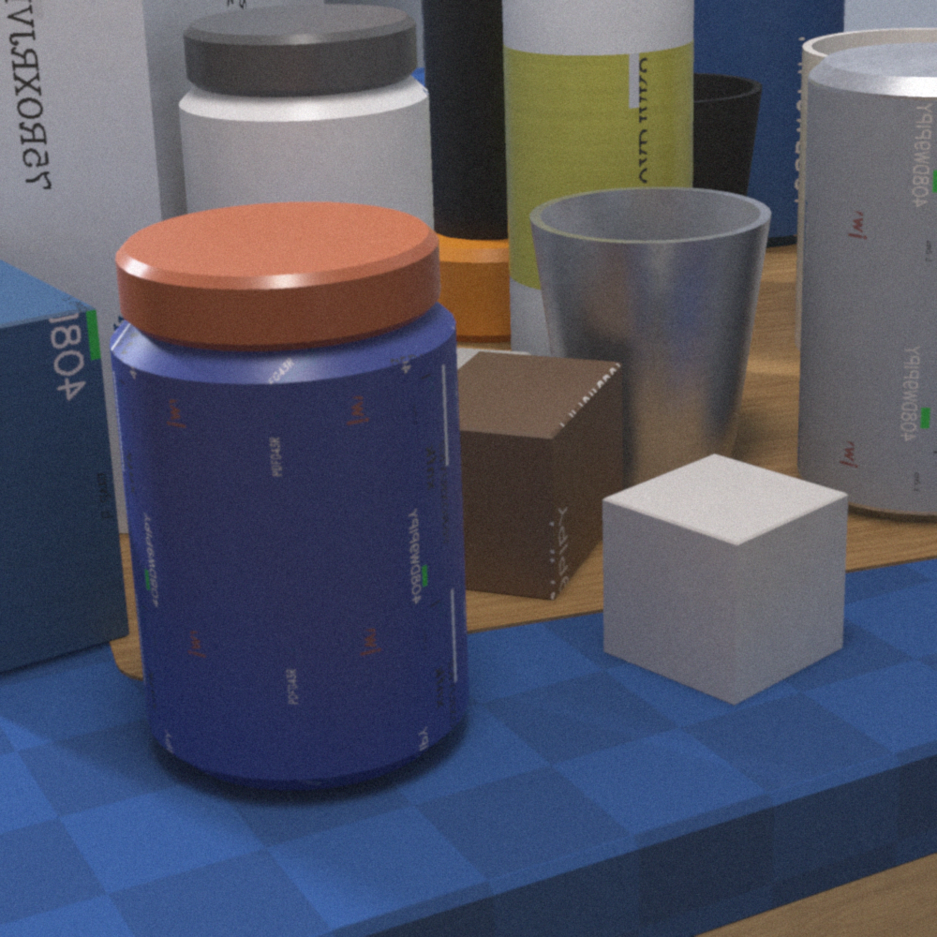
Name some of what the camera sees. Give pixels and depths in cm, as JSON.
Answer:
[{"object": "cup", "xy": [657, 309], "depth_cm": 53.9}, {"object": "jar", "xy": [292, 490], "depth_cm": 38.6}]

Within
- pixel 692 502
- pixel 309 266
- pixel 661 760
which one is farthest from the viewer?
pixel 692 502

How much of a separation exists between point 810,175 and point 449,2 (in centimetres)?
20.0

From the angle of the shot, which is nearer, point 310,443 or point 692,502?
point 310,443

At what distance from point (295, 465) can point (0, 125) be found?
182 millimetres

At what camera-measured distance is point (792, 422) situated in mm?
623

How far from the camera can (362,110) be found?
48.4 cm

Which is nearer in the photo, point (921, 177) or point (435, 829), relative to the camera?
point (435, 829)

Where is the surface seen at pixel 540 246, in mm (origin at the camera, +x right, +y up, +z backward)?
(20, 62, -555)

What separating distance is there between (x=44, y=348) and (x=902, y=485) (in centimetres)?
23.3

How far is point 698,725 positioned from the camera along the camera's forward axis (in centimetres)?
44.0

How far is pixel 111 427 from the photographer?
54.2 cm

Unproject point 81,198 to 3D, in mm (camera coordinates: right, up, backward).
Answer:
(-102, 71, -519)

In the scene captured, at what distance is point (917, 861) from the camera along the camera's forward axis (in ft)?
6.41

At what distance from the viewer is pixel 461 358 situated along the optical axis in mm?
621

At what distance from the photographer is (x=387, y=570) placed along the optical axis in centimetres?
39.9

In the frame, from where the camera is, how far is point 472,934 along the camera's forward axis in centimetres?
38.3

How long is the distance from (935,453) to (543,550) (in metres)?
0.12
